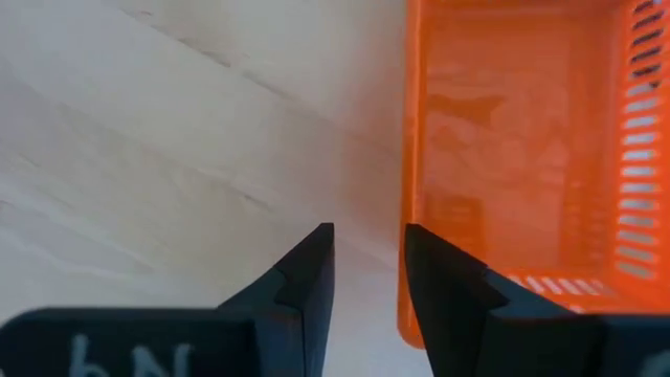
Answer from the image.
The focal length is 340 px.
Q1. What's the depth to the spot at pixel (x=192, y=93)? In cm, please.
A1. ~14.6 cm

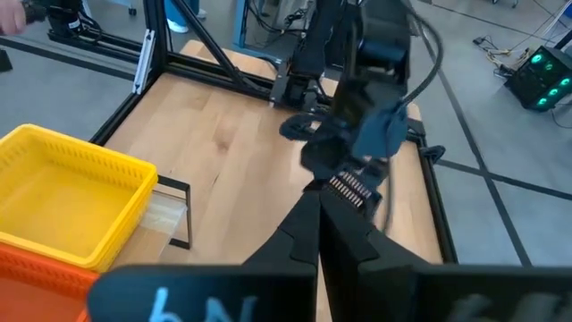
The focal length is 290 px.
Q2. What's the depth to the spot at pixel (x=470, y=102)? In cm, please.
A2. ~295.3 cm

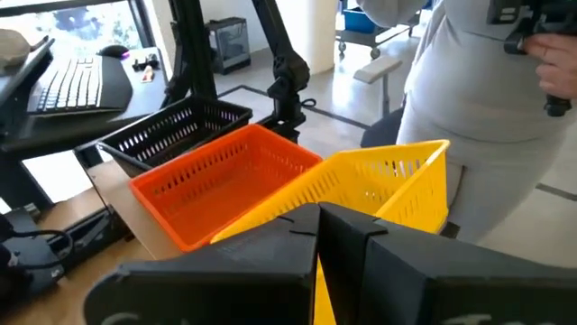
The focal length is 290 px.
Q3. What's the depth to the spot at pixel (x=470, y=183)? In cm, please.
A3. ~62.7 cm

